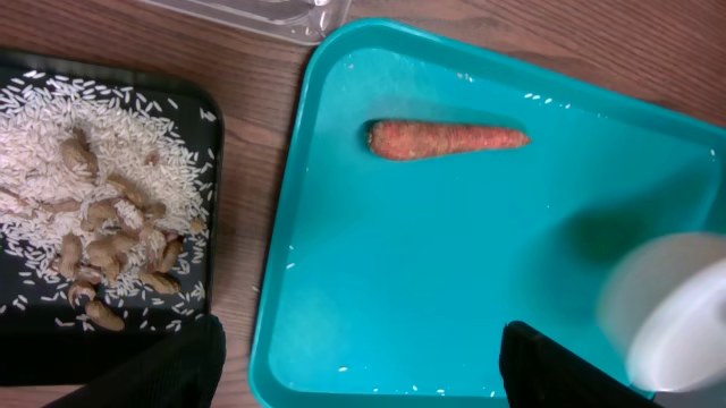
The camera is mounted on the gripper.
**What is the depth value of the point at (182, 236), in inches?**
9.6

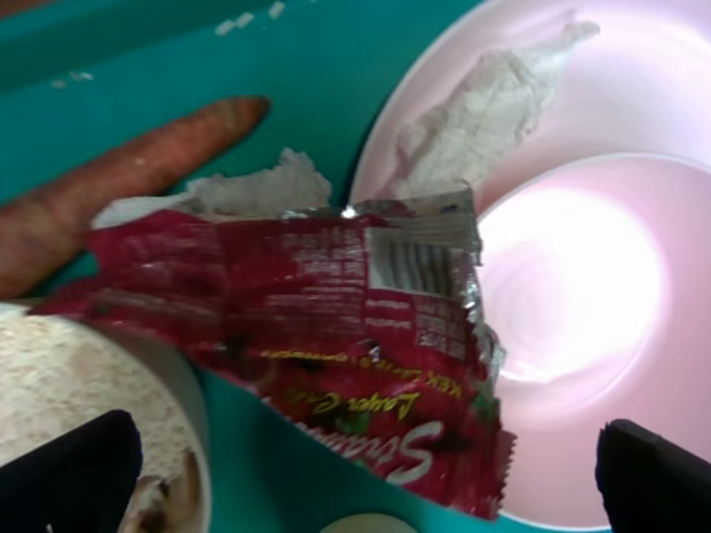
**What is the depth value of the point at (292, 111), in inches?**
6.7

